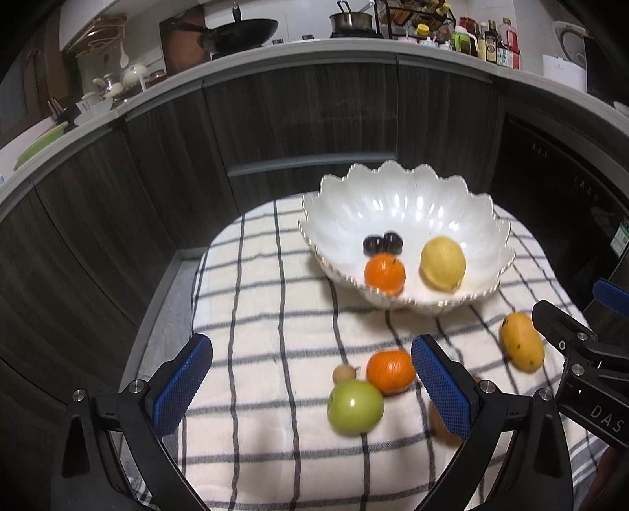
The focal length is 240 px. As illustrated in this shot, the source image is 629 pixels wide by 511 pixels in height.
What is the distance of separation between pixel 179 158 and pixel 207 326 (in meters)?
0.730

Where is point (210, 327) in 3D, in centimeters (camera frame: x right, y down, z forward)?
(-12.3, 7.3, 27.0)

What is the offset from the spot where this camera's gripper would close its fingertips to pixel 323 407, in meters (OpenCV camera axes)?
(0.011, 0.094, 0.067)

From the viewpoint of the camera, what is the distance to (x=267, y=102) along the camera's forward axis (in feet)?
1.969

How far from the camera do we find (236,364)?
0.235 m

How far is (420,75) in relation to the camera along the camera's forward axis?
500 mm

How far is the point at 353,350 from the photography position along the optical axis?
0.235 m

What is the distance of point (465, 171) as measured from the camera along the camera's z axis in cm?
72.1

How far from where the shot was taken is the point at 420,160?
718 millimetres

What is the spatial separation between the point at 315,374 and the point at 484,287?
0.201 m

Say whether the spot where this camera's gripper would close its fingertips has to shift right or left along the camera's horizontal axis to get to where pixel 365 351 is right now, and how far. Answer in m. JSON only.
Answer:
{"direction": "right", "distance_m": 0.055}

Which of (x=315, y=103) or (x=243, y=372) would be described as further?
(x=315, y=103)

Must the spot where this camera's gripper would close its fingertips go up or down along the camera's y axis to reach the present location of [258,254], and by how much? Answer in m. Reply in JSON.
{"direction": "up", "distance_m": 0.053}

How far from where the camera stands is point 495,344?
8.21 inches

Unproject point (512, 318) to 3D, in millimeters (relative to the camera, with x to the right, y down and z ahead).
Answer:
(223, 56, 196)

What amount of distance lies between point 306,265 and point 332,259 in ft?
0.151

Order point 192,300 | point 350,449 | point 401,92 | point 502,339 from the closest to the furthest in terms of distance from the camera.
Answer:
point 350,449
point 502,339
point 192,300
point 401,92

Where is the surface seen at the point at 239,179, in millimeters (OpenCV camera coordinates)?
(-258, -312, 793)

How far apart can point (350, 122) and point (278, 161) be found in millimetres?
273

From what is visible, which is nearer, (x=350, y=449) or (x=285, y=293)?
(x=350, y=449)

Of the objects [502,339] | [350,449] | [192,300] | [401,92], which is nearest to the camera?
[350,449]

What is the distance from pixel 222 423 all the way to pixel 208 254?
261 millimetres

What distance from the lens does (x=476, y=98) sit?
511 mm

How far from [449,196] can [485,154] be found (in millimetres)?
605

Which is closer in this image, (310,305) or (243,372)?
(243,372)

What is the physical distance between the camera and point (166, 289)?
95.0cm

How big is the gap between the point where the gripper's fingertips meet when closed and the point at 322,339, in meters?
0.125
